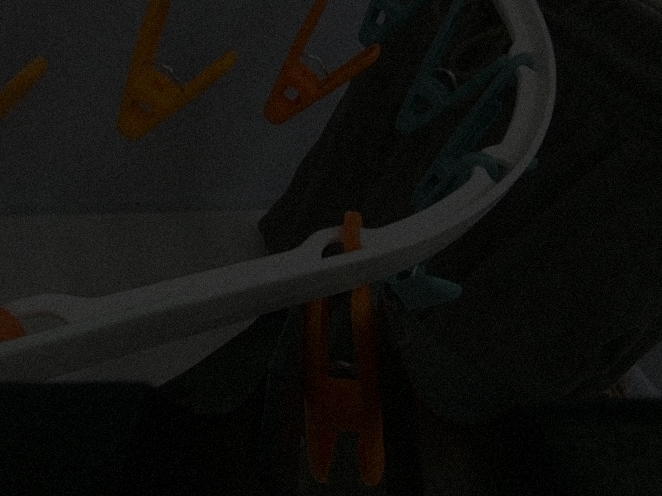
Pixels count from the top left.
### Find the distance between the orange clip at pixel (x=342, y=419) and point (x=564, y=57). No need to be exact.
26 cm

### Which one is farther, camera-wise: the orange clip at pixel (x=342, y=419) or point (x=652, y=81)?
Point (x=652, y=81)

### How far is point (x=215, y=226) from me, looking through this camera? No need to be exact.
71 cm

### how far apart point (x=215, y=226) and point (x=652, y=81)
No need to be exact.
57 cm

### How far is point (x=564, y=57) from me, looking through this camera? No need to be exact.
29 cm

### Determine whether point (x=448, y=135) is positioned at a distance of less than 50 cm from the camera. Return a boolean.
True

